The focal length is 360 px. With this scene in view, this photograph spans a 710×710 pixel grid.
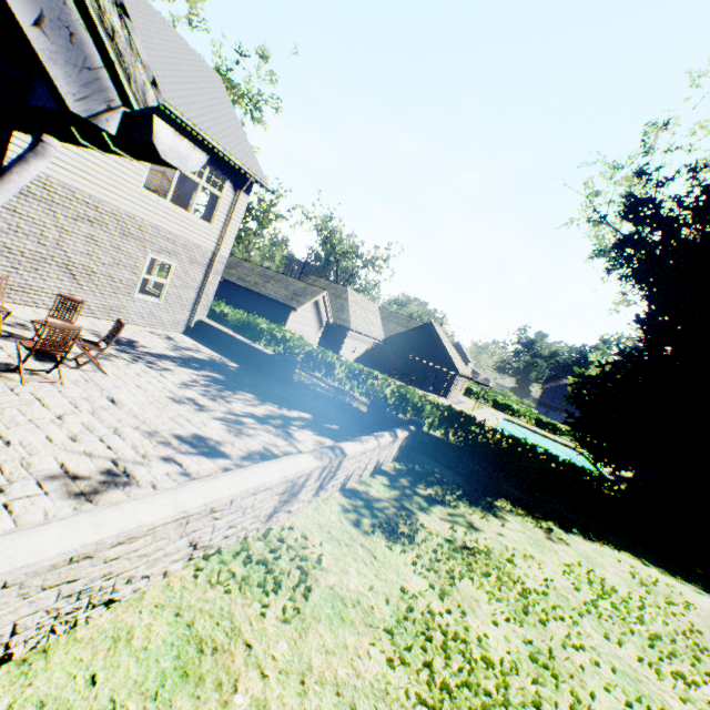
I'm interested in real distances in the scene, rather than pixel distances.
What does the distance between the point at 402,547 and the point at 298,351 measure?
1932 centimetres

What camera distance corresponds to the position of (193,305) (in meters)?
14.3

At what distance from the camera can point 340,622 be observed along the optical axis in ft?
12.1

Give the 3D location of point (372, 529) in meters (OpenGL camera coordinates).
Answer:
(0.28, -2.80, -5.69)

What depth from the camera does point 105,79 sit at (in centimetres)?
140

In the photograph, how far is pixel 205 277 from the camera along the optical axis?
1427cm

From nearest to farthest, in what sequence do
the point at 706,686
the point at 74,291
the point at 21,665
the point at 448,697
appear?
the point at 21,665
the point at 448,697
the point at 706,686
the point at 74,291

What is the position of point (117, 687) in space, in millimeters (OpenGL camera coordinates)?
(-1644, -2296, -2453)

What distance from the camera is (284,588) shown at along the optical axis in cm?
383

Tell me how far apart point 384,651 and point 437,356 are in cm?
4020

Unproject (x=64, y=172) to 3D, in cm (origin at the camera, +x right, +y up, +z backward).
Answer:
(-772, 486, -945)

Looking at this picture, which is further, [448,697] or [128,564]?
[448,697]

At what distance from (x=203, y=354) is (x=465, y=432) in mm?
13533

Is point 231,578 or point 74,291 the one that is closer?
point 231,578

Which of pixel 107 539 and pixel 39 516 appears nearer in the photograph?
pixel 107 539

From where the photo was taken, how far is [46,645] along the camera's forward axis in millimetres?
2545

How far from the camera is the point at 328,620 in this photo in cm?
366

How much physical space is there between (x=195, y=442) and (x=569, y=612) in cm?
679

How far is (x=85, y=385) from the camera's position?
21.6 feet

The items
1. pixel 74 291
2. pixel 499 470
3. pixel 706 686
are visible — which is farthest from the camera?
pixel 499 470

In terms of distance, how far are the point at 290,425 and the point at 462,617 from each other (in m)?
5.44

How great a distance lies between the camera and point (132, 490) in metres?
4.36

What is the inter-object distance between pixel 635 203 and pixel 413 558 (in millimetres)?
20014
